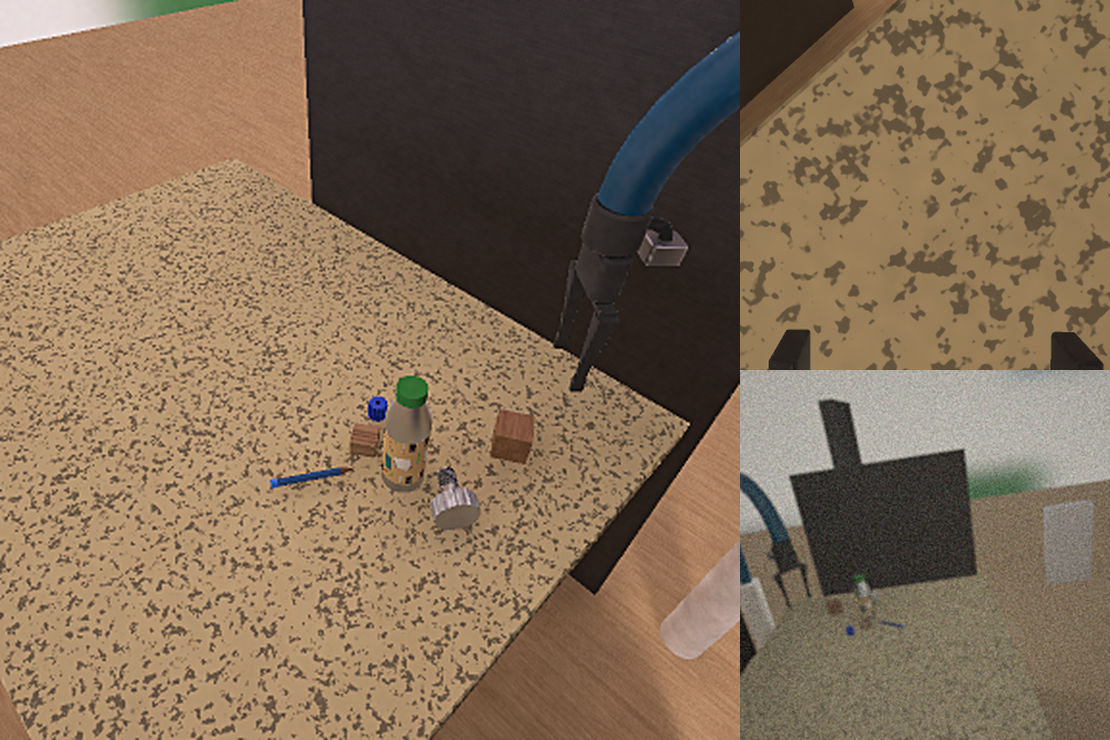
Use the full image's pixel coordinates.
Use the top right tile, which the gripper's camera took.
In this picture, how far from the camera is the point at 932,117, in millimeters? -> Approx. 200 mm
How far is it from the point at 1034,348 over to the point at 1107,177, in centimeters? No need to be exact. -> Approx. 7 cm
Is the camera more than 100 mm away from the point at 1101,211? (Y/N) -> Y
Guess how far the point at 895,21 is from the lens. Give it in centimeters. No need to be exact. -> Approx. 20 cm
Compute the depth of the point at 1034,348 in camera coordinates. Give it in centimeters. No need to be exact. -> Approx. 21 cm
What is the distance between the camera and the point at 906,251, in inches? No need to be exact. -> Approx. 8 in
